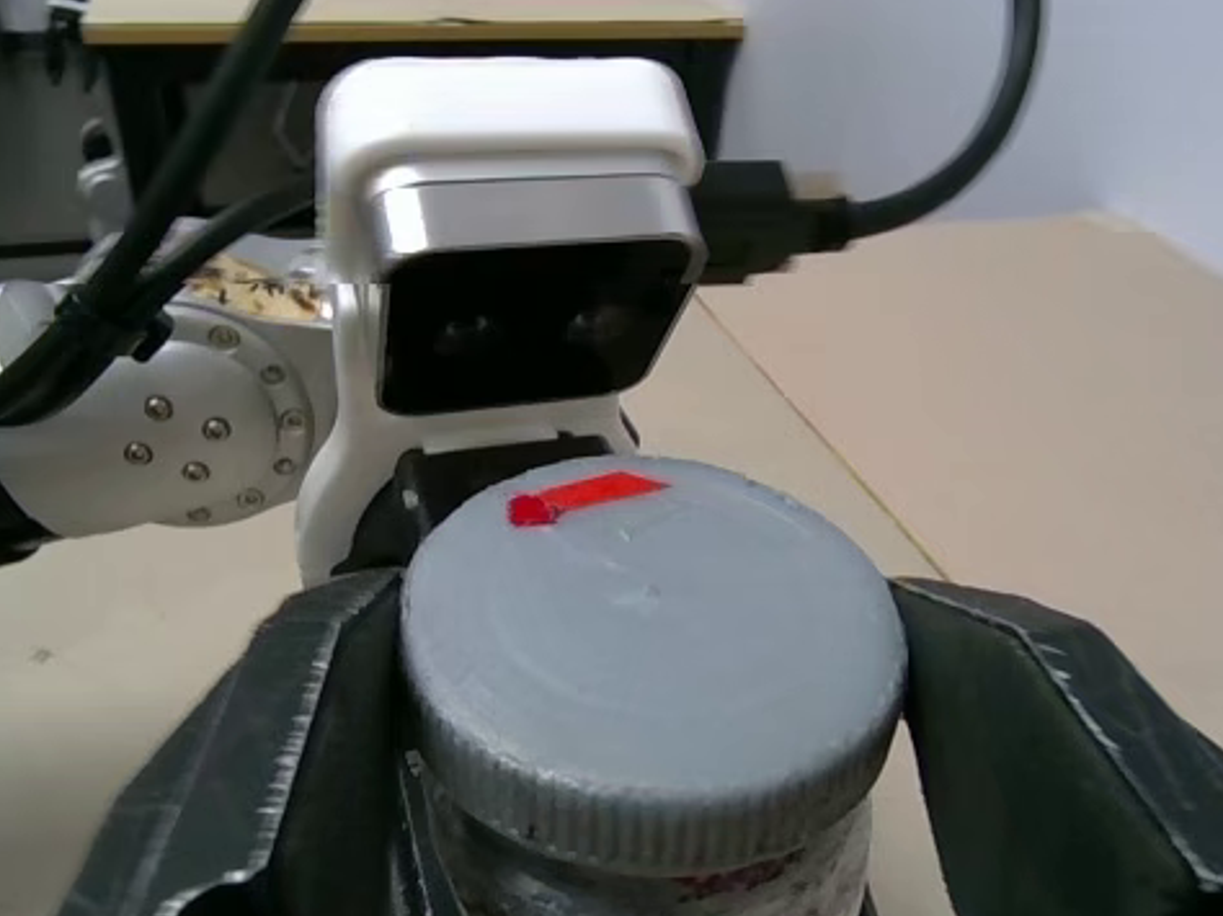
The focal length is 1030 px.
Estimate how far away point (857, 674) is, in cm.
8.8
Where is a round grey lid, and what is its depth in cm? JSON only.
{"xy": [661, 674], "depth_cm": 8.8}
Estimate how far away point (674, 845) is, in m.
0.08
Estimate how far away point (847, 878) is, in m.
0.10
